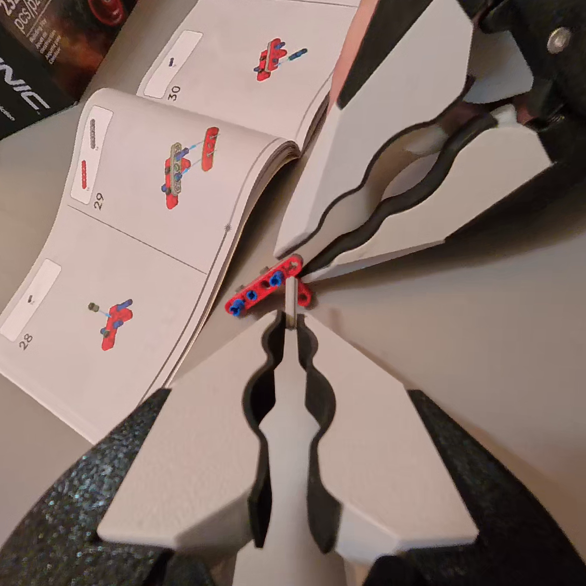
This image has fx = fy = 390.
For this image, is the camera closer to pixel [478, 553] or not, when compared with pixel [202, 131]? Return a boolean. True
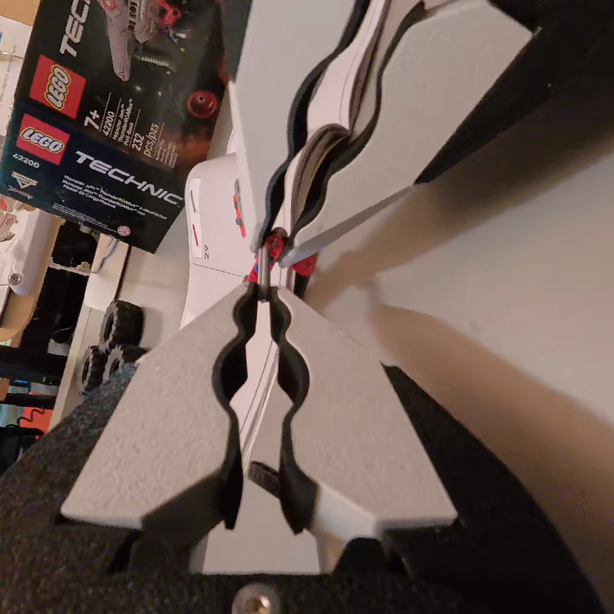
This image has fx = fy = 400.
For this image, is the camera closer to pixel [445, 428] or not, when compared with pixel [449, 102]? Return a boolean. True
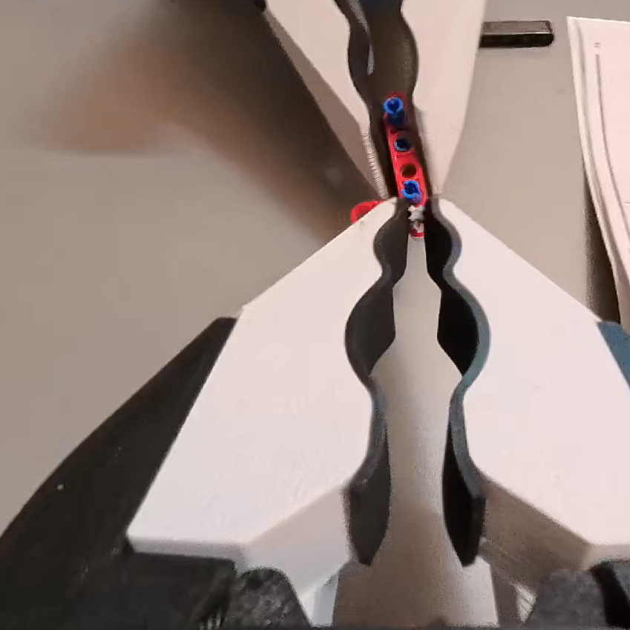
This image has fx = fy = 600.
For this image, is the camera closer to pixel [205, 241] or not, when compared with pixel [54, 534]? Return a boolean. False
